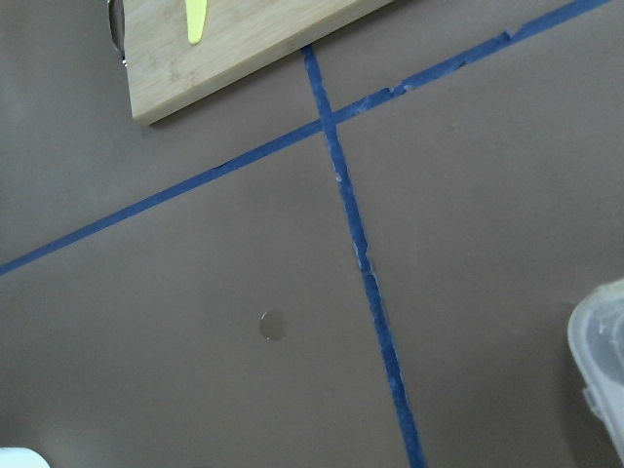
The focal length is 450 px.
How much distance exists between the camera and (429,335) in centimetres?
28.2

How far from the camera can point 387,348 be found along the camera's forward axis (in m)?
0.291

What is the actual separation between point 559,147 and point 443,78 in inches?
3.41

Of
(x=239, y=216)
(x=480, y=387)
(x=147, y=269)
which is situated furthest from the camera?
(x=147, y=269)

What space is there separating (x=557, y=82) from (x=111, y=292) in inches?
14.90

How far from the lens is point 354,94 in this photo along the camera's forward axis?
328 mm

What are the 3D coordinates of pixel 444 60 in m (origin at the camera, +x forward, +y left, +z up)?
(0.303, -0.088, 0.116)

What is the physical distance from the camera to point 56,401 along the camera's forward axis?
0.409 m

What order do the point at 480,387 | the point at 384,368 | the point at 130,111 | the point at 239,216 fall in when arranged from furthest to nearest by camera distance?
the point at 130,111 > the point at 239,216 > the point at 384,368 > the point at 480,387

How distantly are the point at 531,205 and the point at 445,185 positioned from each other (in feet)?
0.172

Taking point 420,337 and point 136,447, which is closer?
point 420,337

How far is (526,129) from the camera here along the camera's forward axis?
0.905 feet

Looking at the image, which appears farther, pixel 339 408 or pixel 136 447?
pixel 136 447

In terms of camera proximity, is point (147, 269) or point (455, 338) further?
point (147, 269)

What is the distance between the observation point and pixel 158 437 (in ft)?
1.171

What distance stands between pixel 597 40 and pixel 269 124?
0.223 m

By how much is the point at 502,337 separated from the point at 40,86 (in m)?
0.513

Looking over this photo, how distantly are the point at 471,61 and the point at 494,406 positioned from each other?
0.215m

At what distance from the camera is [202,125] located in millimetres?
383

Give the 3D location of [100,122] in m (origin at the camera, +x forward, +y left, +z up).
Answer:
(0.437, 0.206, 0.107)

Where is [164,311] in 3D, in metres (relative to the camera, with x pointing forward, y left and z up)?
(0.372, 0.123, -0.065)

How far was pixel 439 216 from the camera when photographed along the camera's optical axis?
29.0 centimetres

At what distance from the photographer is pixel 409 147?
30.4 cm
